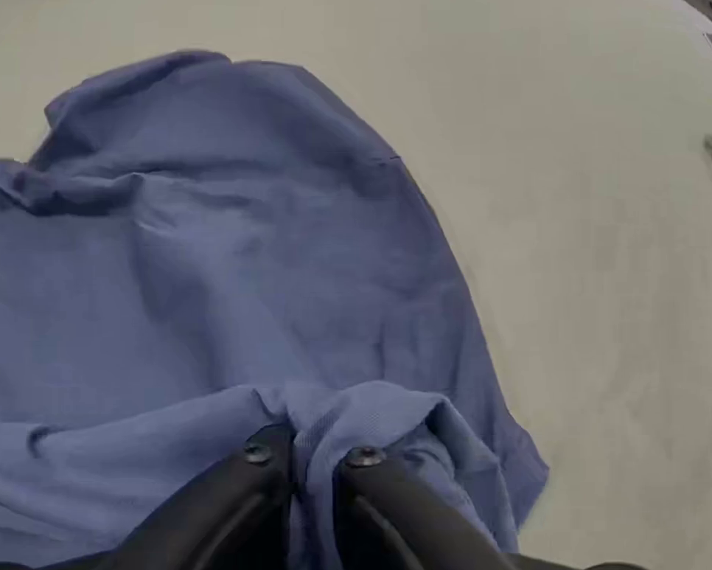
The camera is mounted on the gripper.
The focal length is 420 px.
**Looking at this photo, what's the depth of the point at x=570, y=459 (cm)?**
About 15.1 cm

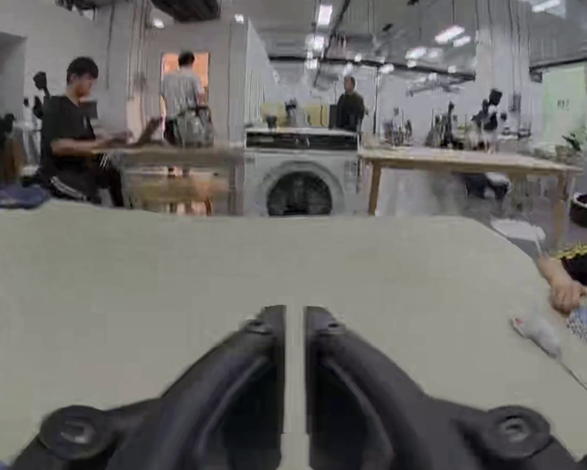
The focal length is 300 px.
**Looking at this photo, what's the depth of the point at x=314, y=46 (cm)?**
About 735.6 cm

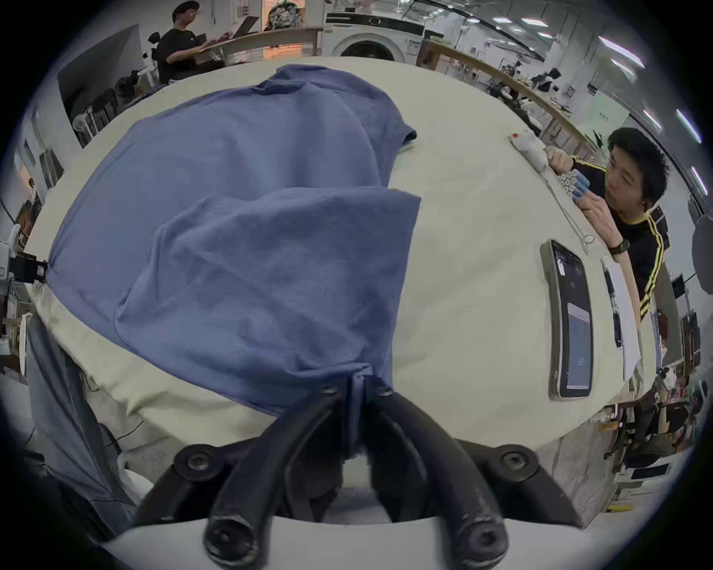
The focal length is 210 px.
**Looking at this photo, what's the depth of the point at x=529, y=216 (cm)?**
About 18.8 cm

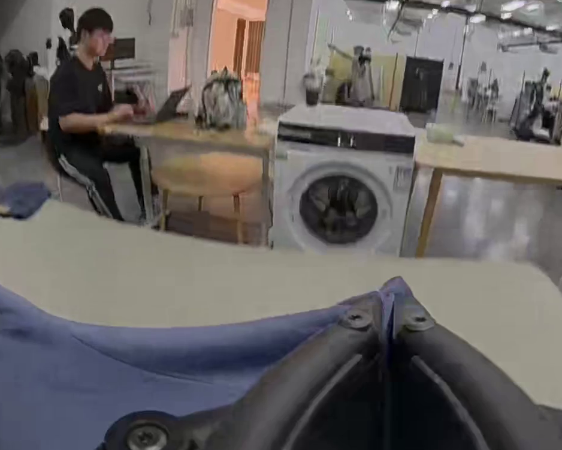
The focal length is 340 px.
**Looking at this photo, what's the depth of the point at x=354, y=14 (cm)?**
About 704.3 cm

